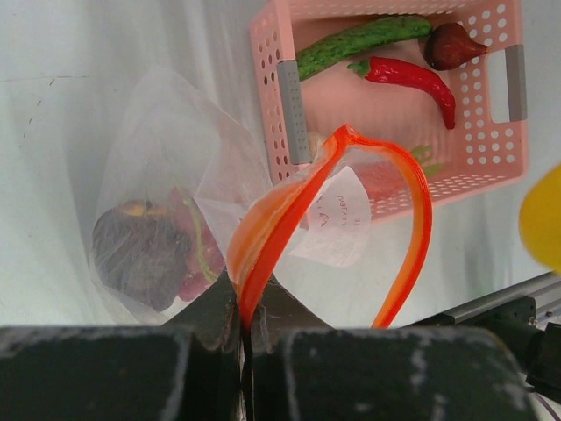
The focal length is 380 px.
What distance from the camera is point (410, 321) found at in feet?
1.62

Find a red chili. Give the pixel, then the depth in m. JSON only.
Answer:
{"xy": [412, 80], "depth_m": 0.428}

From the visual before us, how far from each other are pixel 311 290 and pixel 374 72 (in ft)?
0.79

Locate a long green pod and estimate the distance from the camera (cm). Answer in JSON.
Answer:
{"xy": [359, 39], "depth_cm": 38.3}

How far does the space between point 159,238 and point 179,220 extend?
23 millimetres

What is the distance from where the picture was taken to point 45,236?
0.939 feet

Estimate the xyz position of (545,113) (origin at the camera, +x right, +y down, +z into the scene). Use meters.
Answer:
(0.398, -0.146, 0.597)

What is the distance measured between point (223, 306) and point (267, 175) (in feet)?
0.95

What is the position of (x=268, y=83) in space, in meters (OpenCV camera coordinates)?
(-0.011, -0.114, 0.338)

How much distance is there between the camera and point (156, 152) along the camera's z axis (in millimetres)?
325

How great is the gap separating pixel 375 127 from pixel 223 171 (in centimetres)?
19.4

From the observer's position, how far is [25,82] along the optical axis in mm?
272

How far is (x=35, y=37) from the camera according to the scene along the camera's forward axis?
273 mm

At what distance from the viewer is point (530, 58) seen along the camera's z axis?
0.57 metres

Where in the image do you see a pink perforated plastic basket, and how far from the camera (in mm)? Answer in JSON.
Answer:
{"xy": [482, 167], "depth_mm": 471}

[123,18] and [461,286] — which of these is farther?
[461,286]

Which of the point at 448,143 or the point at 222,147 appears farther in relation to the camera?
the point at 448,143

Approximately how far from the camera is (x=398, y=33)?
409mm

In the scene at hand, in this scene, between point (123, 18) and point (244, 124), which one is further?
point (244, 124)

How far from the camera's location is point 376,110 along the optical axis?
437 millimetres

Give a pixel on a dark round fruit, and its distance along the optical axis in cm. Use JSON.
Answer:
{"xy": [135, 254], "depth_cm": 31.8}
